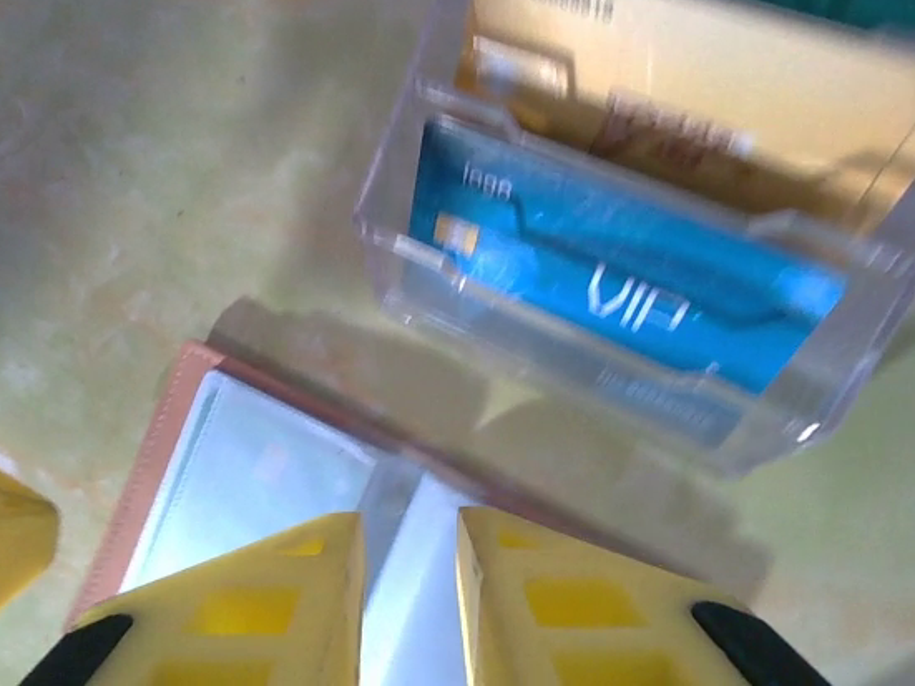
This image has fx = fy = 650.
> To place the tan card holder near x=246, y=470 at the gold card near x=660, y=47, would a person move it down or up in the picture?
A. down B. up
B
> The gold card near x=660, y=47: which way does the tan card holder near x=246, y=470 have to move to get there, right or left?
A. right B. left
A
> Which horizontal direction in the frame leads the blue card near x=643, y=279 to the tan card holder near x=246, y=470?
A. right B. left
B
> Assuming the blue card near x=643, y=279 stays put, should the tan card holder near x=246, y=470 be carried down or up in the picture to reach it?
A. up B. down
A
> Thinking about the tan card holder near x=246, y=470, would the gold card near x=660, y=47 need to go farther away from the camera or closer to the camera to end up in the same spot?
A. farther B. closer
A
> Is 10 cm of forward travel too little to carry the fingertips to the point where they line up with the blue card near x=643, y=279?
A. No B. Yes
A
